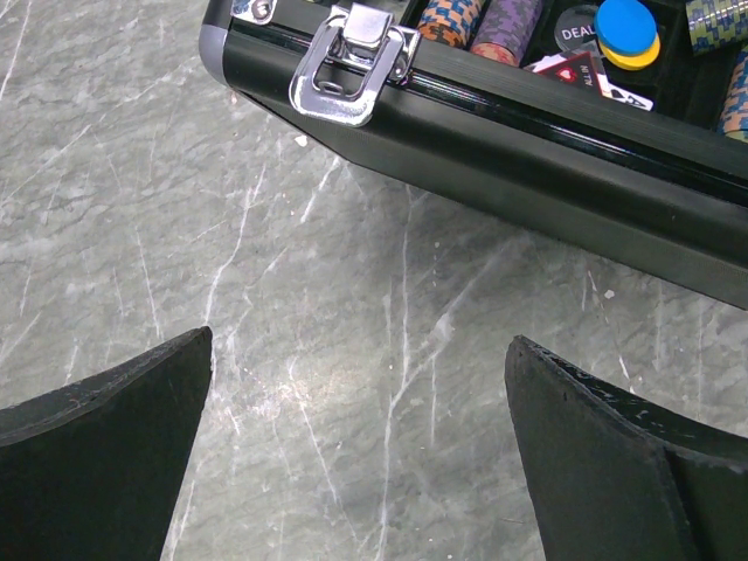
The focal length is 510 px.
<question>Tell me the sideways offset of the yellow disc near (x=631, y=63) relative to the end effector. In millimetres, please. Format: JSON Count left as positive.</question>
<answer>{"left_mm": -200}</answer>
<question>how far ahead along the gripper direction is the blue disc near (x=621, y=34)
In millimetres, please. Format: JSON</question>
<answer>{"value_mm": 313}</answer>
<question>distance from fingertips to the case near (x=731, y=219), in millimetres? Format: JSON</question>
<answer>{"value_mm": 110}</answer>
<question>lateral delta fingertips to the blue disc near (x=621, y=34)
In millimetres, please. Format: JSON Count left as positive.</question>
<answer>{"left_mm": -191}</answer>
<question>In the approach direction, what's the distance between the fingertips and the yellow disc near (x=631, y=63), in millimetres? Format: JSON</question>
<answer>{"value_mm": 298}</answer>
